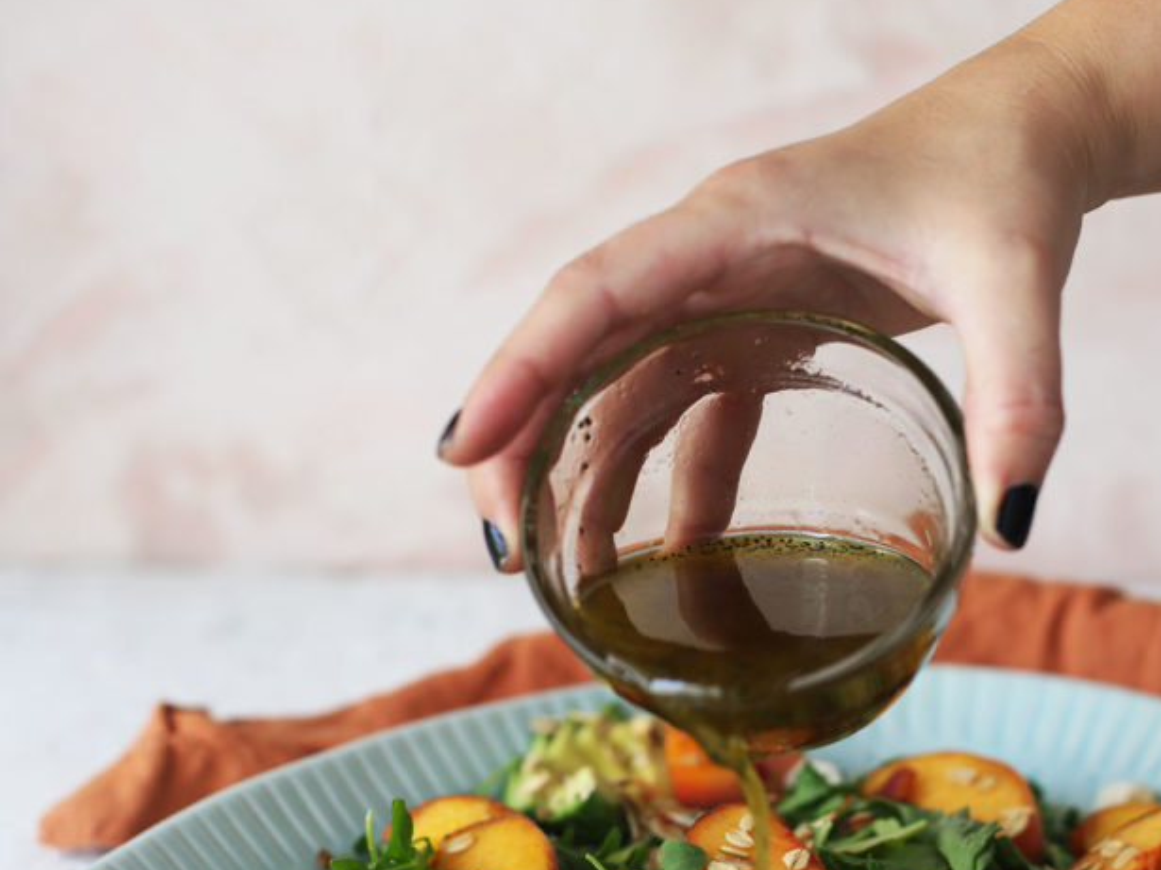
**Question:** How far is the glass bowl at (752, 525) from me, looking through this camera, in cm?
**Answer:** 70.4 centimeters

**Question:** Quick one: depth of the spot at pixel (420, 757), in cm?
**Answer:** 88.5 centimeters

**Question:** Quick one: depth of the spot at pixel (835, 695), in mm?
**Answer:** 646 millimeters

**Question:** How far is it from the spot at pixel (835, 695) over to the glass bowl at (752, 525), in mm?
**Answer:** 72 millimeters

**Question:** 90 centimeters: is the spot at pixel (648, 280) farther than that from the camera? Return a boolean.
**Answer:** false

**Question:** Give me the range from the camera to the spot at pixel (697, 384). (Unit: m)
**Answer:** 0.697 meters

